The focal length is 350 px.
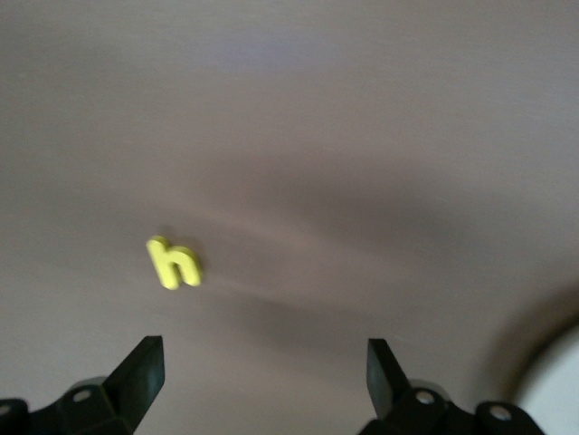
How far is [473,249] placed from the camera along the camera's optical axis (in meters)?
0.209

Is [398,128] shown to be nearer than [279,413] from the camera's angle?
Yes

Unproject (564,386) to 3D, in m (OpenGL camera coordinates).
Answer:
(0.183, -0.112, -0.232)

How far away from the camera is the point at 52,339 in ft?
0.803

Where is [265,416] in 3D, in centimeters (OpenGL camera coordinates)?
(-2.0, -14.9, -26.3)

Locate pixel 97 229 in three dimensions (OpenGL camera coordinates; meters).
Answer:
(-0.119, -0.007, -0.213)

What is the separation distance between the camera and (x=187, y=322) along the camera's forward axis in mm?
235

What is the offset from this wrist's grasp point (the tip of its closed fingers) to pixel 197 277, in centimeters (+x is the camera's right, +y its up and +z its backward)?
(-4.7, 2.4, -5.0)

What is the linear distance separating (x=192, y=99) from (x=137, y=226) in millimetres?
84

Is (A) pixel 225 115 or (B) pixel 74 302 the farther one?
(B) pixel 74 302

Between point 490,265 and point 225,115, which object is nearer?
point 225,115

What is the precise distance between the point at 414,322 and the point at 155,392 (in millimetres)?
162

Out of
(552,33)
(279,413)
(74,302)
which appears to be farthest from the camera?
(279,413)

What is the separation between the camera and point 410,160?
191mm

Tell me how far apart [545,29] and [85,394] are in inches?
9.57

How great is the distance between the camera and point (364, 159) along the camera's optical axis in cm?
19.2

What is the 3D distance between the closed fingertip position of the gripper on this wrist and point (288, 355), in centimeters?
8.6

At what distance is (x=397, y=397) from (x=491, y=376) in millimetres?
173

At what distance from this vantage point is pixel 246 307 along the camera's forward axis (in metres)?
0.229

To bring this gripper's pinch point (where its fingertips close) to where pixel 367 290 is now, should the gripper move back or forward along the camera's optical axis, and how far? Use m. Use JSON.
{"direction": "forward", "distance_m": 0.057}

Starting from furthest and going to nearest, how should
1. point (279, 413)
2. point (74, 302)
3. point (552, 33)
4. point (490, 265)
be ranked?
point (279, 413), point (74, 302), point (490, 265), point (552, 33)

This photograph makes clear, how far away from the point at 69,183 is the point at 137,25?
97mm

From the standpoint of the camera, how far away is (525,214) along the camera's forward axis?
20.0cm

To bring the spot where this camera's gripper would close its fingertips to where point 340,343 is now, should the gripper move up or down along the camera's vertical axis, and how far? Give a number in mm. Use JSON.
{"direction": "down", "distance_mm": 24}

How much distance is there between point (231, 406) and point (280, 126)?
0.680 ft

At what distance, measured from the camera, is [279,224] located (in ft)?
0.681

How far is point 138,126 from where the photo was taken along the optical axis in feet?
0.624
